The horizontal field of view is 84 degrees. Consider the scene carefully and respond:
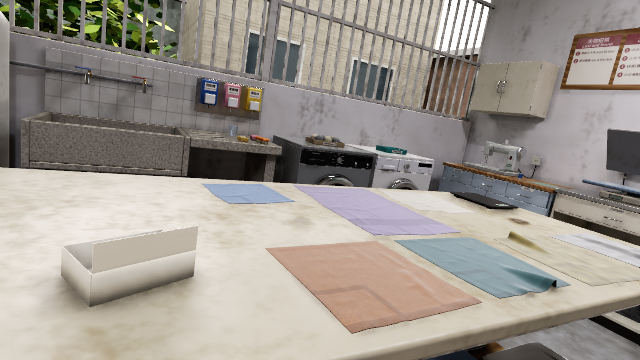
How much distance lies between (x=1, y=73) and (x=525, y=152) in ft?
12.289

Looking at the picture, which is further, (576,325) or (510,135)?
(510,135)

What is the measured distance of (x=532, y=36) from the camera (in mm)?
3377

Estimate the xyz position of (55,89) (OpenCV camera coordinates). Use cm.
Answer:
(-161.3, -55.2, 216.0)

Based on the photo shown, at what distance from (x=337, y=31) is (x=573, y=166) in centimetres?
618.6

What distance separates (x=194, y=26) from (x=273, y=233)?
27.582 ft

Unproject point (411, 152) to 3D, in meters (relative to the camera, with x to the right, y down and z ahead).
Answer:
(0.938, -0.282, 3.632)

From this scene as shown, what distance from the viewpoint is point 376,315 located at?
46.9 centimetres

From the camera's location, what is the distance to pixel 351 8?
8002 mm

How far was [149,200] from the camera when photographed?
2.608ft

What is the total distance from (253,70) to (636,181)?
6.405 m

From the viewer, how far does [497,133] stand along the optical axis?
364.3 centimetres

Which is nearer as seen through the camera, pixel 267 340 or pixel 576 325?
pixel 267 340

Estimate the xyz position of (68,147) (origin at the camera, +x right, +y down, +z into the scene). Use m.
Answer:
(-1.291, -0.167, 1.818)

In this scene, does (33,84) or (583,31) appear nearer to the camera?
(33,84)

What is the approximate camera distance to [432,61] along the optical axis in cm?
965.4

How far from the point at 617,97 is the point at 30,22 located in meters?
5.966

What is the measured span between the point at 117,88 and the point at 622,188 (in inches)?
131.57

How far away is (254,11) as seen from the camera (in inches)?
278.62

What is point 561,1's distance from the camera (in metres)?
3.162

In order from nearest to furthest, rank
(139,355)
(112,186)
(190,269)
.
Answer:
(139,355)
(190,269)
(112,186)

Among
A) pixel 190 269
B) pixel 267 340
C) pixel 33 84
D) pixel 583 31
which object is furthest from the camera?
pixel 583 31

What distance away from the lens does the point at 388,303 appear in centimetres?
50.5
